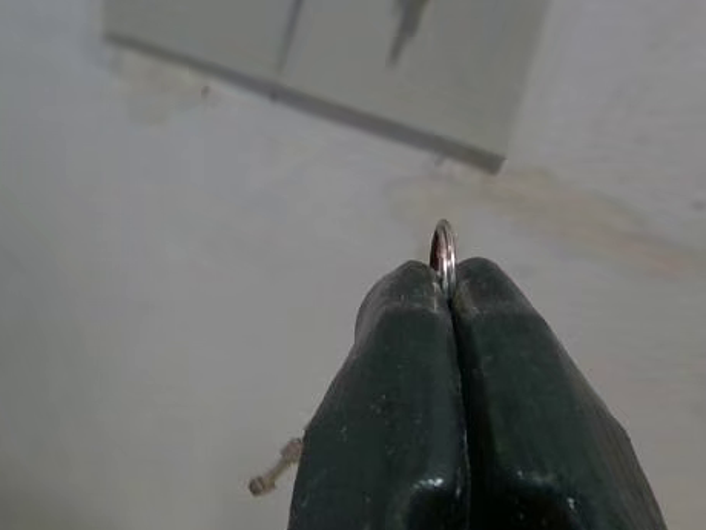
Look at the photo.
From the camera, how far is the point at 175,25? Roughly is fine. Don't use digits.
sixteen inches
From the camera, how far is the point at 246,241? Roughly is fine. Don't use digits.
seventeen inches
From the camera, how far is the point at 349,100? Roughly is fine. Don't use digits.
fourteen inches
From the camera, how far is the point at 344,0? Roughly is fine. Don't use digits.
thirteen inches
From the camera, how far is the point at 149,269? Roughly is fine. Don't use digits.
nineteen inches
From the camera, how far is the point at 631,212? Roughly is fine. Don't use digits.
twelve inches
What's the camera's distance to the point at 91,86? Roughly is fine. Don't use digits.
eighteen inches
